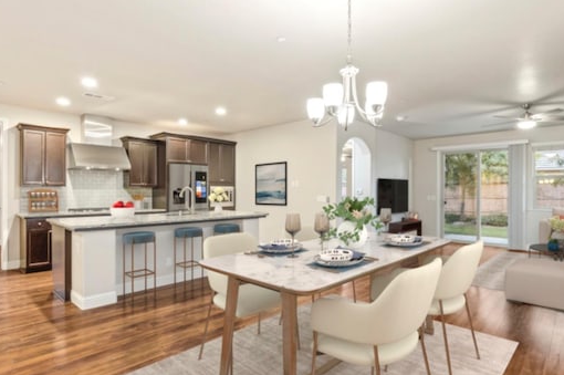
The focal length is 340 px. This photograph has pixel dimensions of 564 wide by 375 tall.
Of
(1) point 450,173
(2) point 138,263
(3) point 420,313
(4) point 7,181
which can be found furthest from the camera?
(1) point 450,173

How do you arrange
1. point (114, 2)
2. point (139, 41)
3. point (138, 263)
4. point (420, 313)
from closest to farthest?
point (420, 313) → point (114, 2) → point (139, 41) → point (138, 263)

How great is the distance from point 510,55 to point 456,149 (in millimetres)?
5115

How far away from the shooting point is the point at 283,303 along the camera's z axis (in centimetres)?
168

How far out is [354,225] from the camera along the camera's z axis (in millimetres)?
2418

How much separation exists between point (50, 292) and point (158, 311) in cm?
169

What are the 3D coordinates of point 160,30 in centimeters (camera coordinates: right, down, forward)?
(-102, -132, 284)

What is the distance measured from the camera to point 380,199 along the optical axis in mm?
7290

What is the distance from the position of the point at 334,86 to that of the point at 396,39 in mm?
1003

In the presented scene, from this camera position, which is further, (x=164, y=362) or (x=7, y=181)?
(x=7, y=181)

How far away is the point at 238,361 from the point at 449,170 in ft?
24.7

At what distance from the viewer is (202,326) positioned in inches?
123

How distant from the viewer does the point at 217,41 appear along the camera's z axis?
9.98ft

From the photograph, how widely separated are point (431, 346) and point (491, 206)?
20.3 ft

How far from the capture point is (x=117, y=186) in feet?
21.2

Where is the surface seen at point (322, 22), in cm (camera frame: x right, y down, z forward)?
(32, -130, 269)

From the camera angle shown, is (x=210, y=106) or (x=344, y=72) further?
(x=210, y=106)

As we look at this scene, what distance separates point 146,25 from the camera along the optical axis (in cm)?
276

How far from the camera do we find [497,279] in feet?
16.0

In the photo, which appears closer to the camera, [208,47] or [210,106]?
[208,47]

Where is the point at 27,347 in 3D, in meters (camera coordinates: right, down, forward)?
(-2.04, 1.28, 2.68)

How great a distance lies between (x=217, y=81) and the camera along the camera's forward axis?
164 inches

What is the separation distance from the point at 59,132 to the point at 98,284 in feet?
10.7
